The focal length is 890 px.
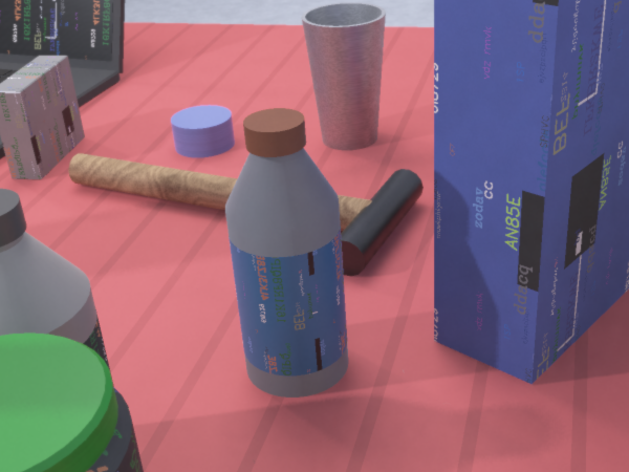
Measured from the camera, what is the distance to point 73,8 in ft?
3.10

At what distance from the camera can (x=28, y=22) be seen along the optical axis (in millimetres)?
969

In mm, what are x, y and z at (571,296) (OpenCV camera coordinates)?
(140, 33, 485)

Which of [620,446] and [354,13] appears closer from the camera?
[620,446]

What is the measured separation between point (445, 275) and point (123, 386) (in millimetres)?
190

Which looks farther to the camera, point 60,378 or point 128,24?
point 128,24

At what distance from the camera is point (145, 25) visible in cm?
111.7

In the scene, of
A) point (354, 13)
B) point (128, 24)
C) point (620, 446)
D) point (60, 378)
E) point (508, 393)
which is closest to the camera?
point (60, 378)

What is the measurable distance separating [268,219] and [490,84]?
0.12m

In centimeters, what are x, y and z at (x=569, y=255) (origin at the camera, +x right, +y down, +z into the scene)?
(13.3, 1.0, 46.6)

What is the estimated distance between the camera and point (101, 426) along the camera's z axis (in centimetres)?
29.0

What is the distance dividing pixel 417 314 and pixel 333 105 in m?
0.25

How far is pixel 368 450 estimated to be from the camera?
1.463ft

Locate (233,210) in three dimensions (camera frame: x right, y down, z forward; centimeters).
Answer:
(-4.0, -1.3, 44.5)

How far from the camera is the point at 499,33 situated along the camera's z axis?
40.3 cm

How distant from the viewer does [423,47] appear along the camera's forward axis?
974 mm

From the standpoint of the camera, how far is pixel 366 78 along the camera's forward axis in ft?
2.37

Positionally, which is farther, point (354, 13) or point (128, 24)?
point (128, 24)

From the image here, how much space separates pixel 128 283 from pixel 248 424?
170mm

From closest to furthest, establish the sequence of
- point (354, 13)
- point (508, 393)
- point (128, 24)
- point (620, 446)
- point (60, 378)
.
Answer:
1. point (60, 378)
2. point (620, 446)
3. point (508, 393)
4. point (354, 13)
5. point (128, 24)

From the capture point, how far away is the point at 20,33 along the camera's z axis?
38.38 inches

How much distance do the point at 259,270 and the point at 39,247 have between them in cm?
11.3

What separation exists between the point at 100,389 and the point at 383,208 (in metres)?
0.34
